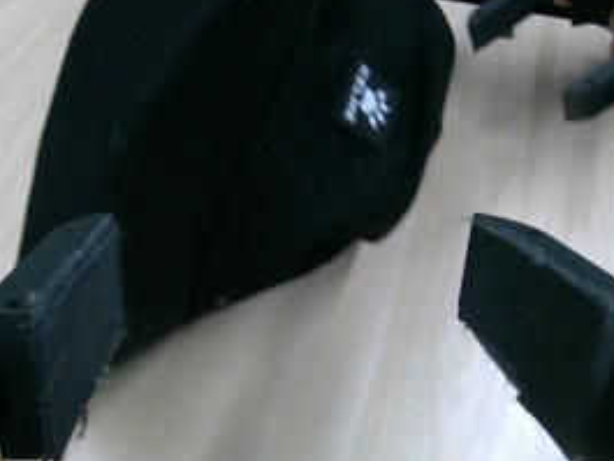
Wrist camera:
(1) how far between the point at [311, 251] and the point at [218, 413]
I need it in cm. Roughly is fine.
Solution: 9
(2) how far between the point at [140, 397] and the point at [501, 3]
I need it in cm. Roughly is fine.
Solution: 29
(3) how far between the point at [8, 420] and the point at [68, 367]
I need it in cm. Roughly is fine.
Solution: 1
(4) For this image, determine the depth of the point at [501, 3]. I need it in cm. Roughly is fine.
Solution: 30
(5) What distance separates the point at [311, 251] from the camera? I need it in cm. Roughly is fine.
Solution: 25
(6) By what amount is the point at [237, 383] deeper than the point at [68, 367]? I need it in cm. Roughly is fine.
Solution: 16
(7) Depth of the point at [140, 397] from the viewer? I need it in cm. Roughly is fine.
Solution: 22
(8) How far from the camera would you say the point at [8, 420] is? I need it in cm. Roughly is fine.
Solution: 7
